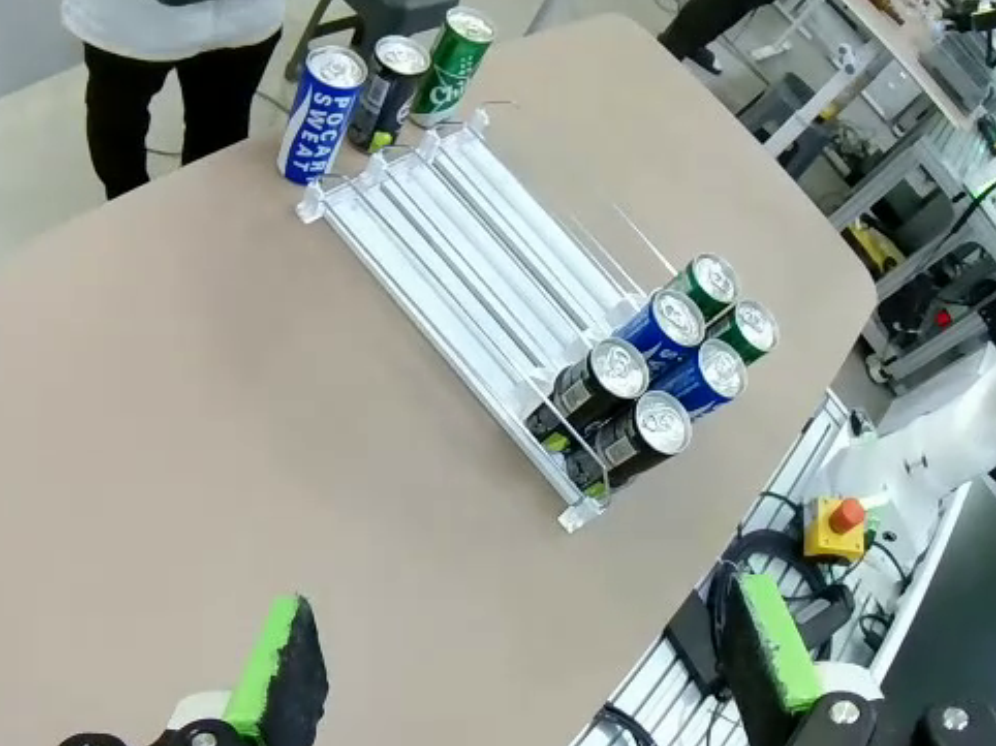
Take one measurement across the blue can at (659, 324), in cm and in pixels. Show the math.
Actual span ≈ 5.1 cm
Edge pixels: (645, 308), (686, 354)
Span in the image = √((686 − 645)² + (354 − 308)²) = 62 px
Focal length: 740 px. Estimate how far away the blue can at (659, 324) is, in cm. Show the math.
Depth = focal length × actual span / span in the image = 740 × 5.1 / 62 = 60.9 cm
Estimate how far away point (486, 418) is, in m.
0.653
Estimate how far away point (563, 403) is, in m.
0.591
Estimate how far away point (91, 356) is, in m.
0.532
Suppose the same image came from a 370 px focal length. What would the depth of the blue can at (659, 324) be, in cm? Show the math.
Depth = focal length × actual span / span in the image = 370 × 5.1 / 62 = 30.4 cm
